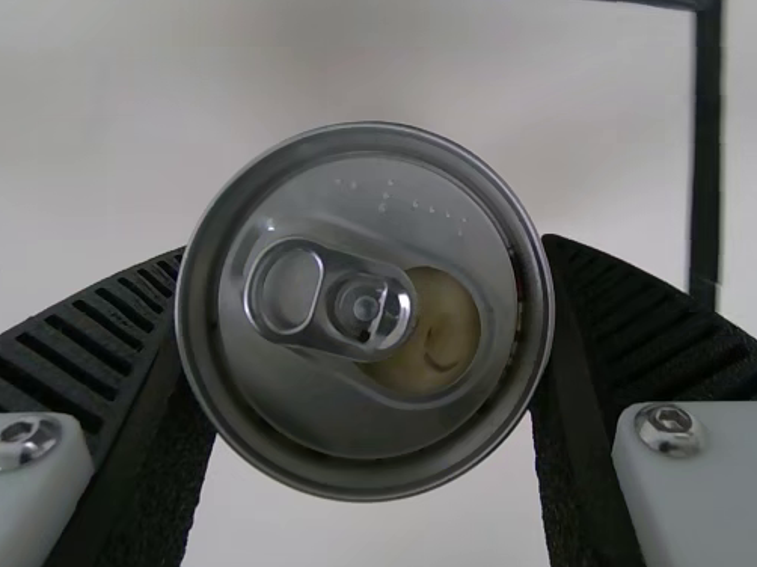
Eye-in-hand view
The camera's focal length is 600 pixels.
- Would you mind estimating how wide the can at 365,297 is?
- 5.6 cm
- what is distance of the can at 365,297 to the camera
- 8.4 cm
